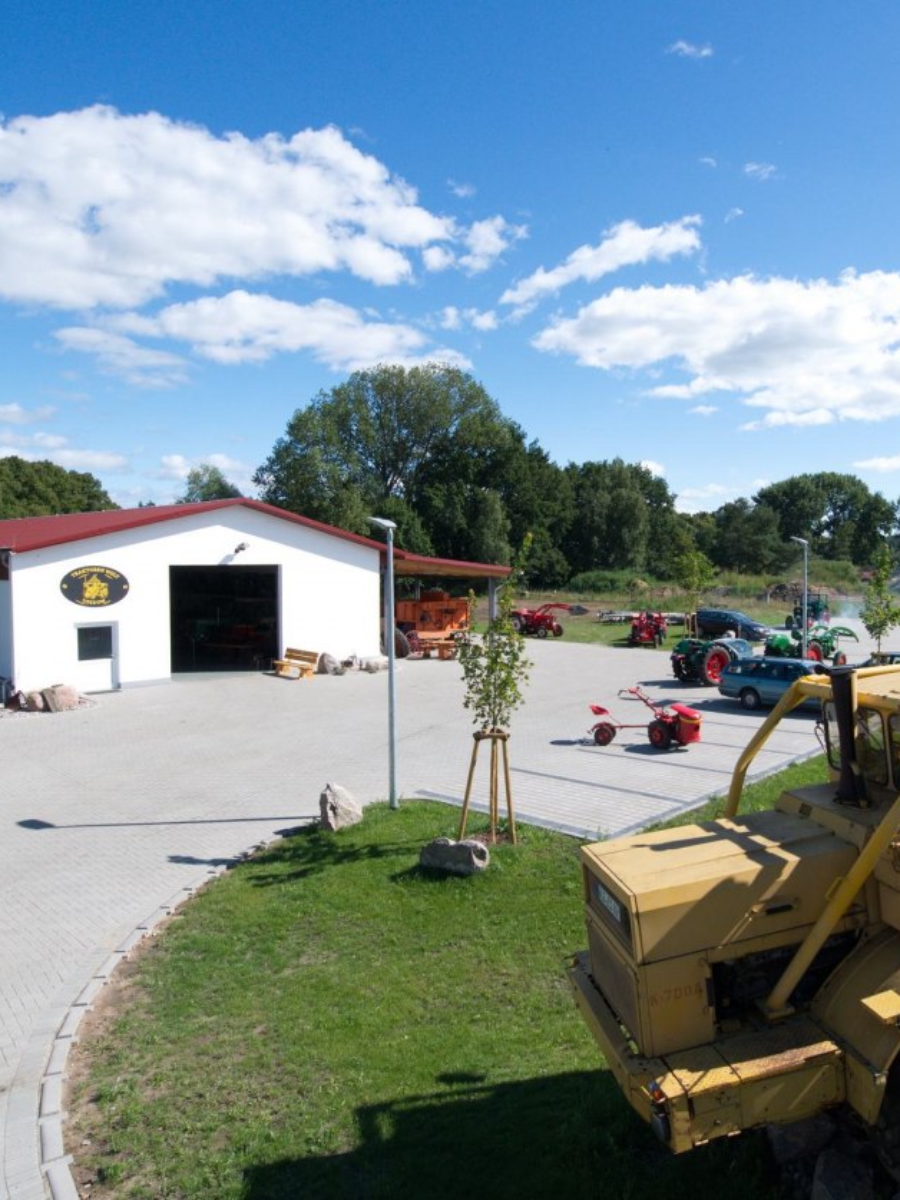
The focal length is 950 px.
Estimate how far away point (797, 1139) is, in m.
5.105
